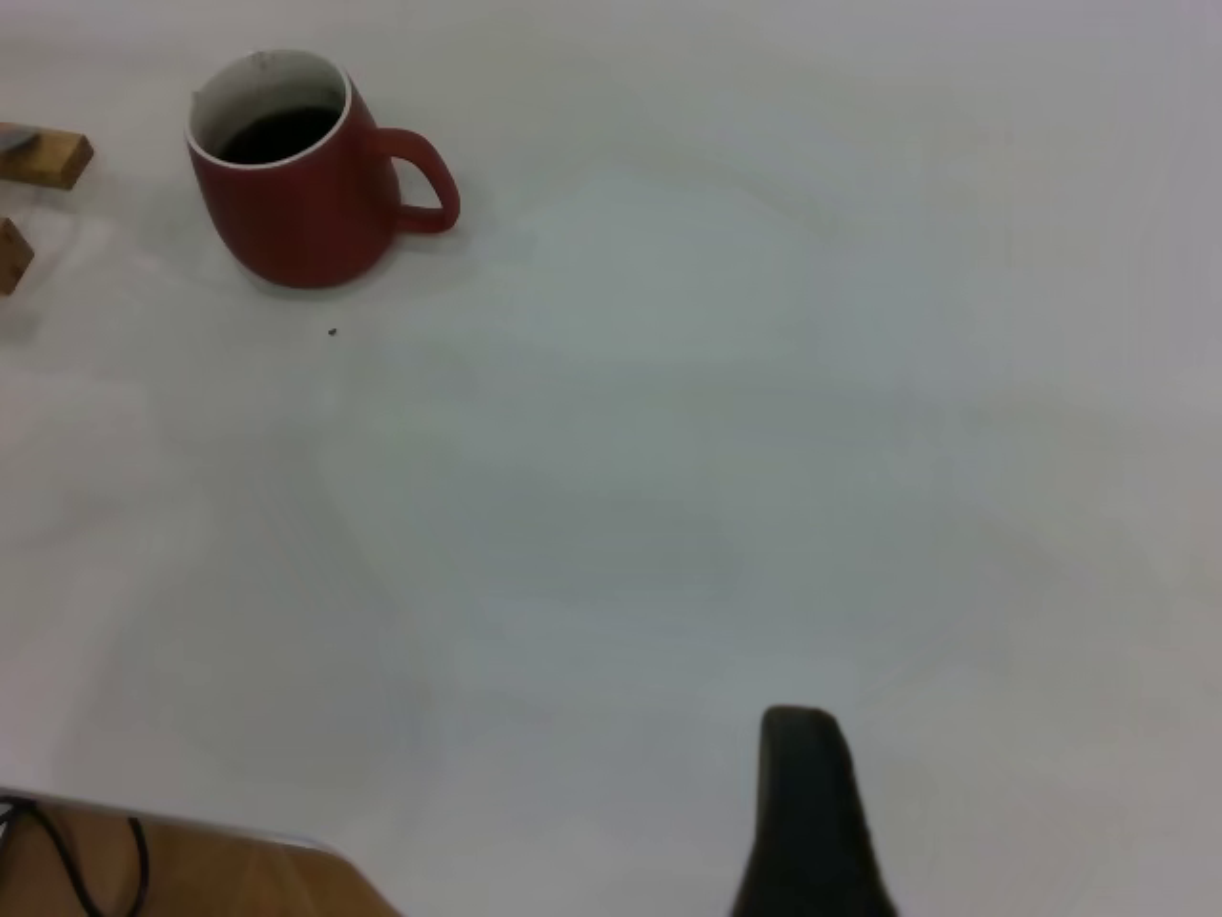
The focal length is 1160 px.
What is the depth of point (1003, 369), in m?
0.568
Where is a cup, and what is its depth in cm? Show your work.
Position in the image: (296, 190)
Edges: (210, 215), (377, 126)
Apparent size = sqrt((377 - 210)^2 + (215 - 126)^2) = 189 px
Real size: about 9.2 cm
Distance from the camera = focal length * real size / apparent size = 1160 * 9.2 / 189 = 56.5 cm
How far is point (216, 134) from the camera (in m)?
0.565
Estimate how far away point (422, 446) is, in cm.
55.8
